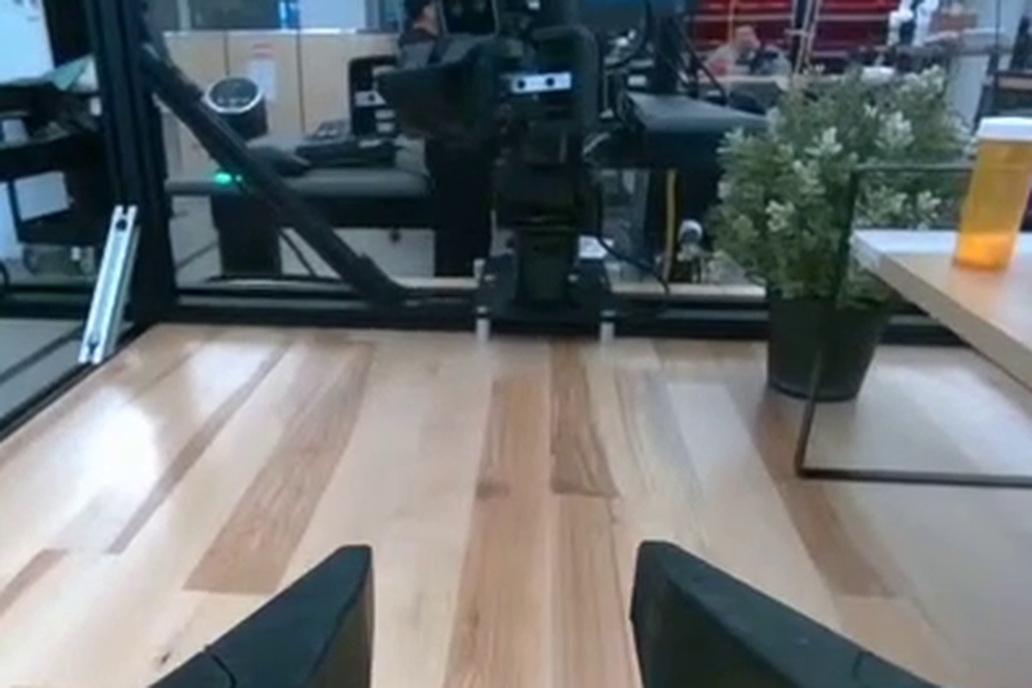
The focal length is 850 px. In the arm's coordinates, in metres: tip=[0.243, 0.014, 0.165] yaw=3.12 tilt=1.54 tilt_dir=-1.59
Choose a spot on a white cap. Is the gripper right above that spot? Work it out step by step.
White cap: pixel (999, 129)
Going straight down, the gripper lands: below the image
Gap right in the image ≈ 0.230 m
Gap up in the image ≈ 0.281 m
Image right, in the arm's axes = (cos(yaw), sin(yaw)) = (cos(3.12), sin(3.12)) = (-1.000, 0.022)
Image up, in the arm's axes = (-sin(yaw), cos(yaw)) = (-0.022, -1.000)
Move = gap right × image right + gap up × image up = 0.230 × (-1.000, 0.022) + 0.281 × (-0.022, -1.000) = (-0.236, -0.276) m
Goal = tip + move = (0.243, 0.014) + (-0.236, -0.276) = (0.007, -0.262) m
Length of the move = √((-0.236)² + (-0.276)²) = 0.363 m
Lined up (within 0.02 m)? 0.363 ≥ 0.02, so no
